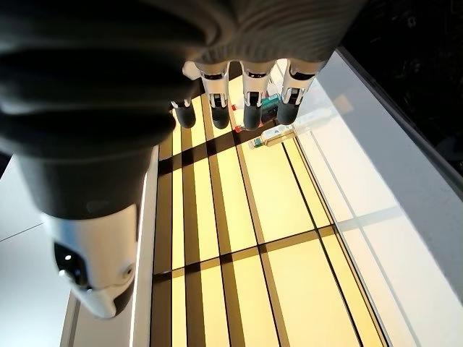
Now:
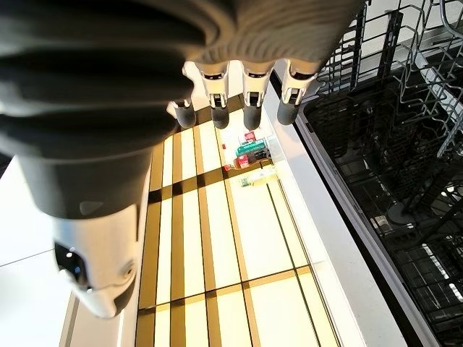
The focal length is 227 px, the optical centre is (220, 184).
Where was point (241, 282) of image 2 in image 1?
[257, 245]
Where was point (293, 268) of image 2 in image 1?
[314, 229]
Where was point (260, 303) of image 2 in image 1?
[279, 266]
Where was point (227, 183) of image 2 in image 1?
[239, 148]
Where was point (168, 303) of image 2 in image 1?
[183, 268]
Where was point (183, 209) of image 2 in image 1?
[194, 177]
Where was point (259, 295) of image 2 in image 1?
[277, 258]
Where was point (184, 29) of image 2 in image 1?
on the gripper
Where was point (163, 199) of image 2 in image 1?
[174, 170]
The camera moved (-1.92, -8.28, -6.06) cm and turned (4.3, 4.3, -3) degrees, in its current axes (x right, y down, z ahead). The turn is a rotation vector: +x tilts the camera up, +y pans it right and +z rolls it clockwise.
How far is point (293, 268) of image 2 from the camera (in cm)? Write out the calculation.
Same point in image 1: (314, 229)
Lens distortion: small
Without the rotation = (314, 229) rotated by (-4.3, -4.3, 3) degrees = (293, 250)
Parallax in y = 250 - 268 = -18 px
Pixels from centre = 250 - 184 = 66 px
Depth = (focal length * move down - pixels from centre * move ahead) / parallax = (227 * (-8.28) - 66 * (-6.06)) / (-18) = (-1879.56 - (-399.96)) / (-18) = -1479.6 / (-18) = 82.2 cm
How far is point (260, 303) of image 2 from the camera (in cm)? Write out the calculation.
Same point in image 1: (279, 266)
Lens distortion: small
Without the rotation = (279, 266) rotated by (-4.3, -4.3, 3) degrees = (258, 287)
Parallax in y = 287 - 303 = -16 px
Pixels from centre = 287 - 184 = 103 px
Depth = (focal length * move down - pixels from centre * move ahead) / parallax = (227 * (-8.28) - 103 * (-6.06)) / (-16) = (-1879.56 - (-624.18)) / (-16) = -1255.38 / (-16) = 78.5 cm
